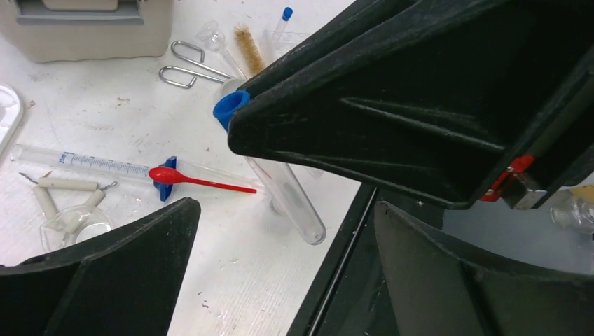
Input: Distance of the point at (x=147, y=246) from the lens, in millimeters? Leave out the unit.
Output: 97
Input: I need to know which is nearer the camera, the point at (x=215, y=99) or the point at (x=36, y=141).
Output: point at (x=36, y=141)
Input: Any idea how far the point at (x=215, y=99) is from the point at (x=312, y=262), in millimeters? Leave out the unit.
Output: 277
